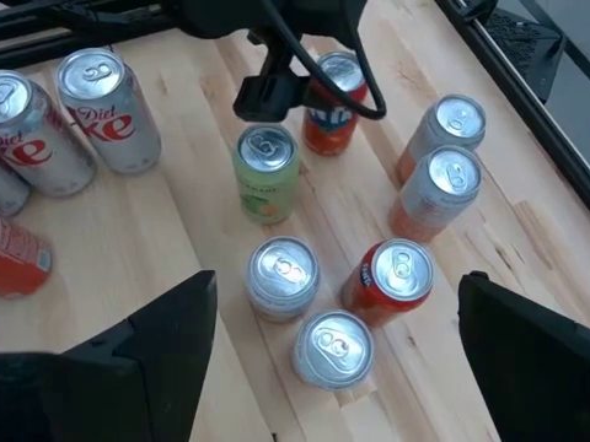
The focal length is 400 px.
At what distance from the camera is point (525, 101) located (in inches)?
21.64

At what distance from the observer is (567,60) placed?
6.133 feet

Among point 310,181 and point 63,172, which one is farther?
point 310,181

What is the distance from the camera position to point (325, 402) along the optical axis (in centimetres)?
40.5

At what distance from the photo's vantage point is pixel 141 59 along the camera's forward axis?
556mm

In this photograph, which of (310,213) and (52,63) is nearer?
(310,213)

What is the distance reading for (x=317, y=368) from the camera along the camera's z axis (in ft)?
0.995

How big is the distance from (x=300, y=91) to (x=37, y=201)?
30.2 cm

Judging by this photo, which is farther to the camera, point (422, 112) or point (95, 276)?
point (422, 112)

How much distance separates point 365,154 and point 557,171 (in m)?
0.266

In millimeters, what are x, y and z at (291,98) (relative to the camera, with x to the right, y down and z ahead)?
(-2, -105, 339)

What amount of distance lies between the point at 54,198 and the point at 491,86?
0.594m

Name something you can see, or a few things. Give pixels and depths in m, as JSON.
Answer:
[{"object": "green can", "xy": [266, 174], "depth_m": 0.372}]

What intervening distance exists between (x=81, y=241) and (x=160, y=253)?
82 mm

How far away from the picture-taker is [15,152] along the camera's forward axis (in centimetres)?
34.2

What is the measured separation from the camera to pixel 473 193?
1.231ft

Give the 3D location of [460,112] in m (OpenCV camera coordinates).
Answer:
(0.173, -0.113, 0.407)

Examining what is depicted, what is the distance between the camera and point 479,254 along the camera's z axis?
47.7 cm
